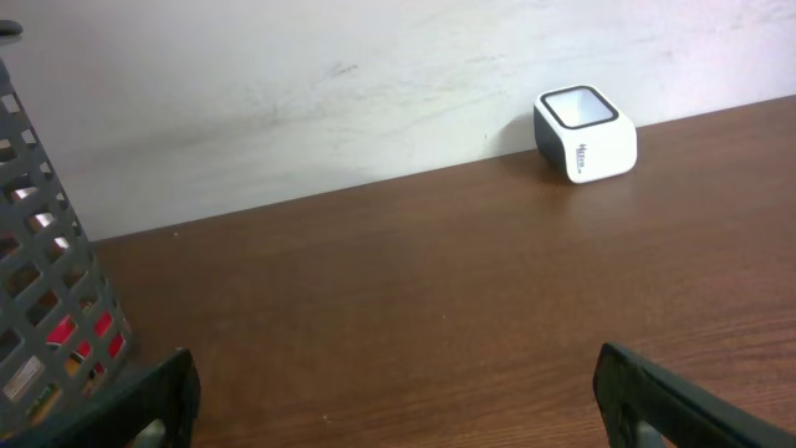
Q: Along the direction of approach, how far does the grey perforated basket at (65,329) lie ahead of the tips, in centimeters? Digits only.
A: 14.0
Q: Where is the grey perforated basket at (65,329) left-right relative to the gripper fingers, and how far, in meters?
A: left: 0.225
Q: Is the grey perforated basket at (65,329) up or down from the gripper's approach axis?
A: down
